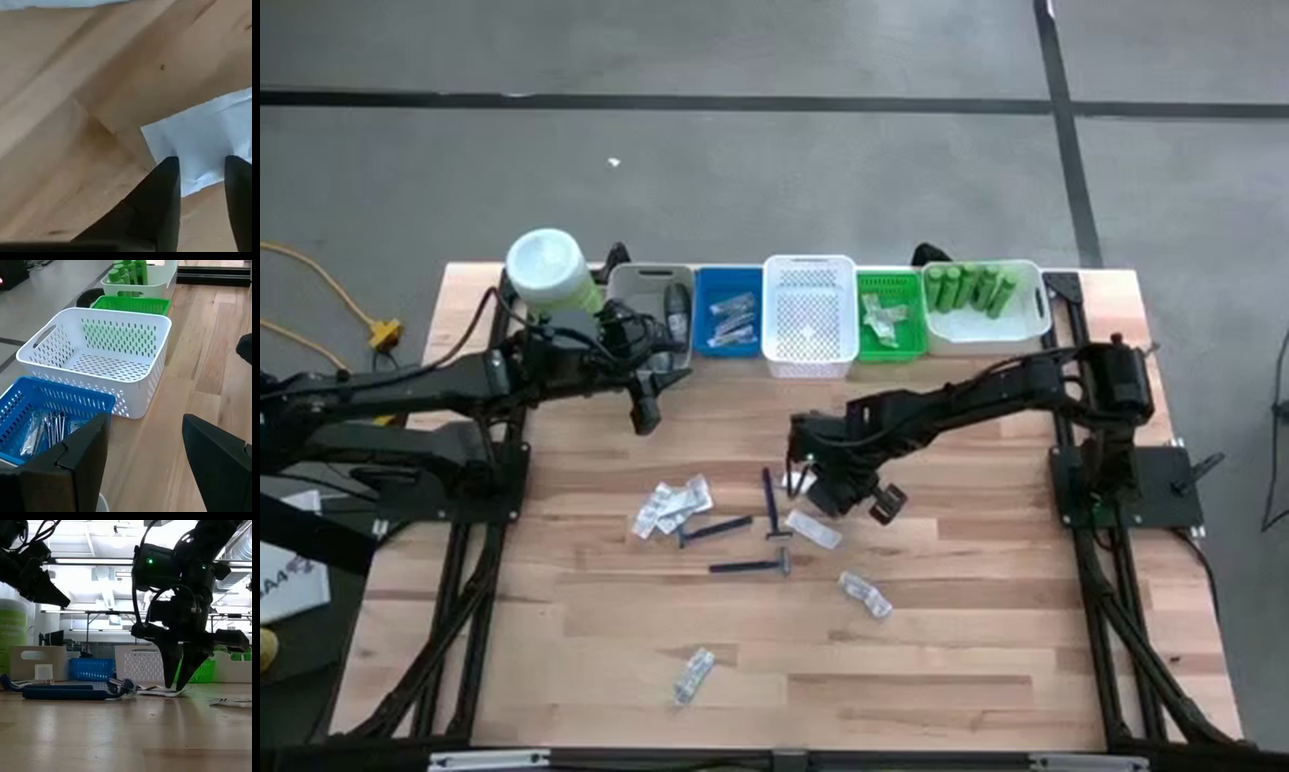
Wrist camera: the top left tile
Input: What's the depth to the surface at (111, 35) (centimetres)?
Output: I'd estimate 10 cm.
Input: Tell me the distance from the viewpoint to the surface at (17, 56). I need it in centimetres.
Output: Roughly 10 cm.
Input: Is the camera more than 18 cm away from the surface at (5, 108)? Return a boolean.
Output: False
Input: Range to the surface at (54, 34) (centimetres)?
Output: Depth: 10 cm.
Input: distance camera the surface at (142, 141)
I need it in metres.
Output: I'd estimate 0.11 m.
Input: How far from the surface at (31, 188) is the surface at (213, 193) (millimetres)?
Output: Roughly 59 mm.
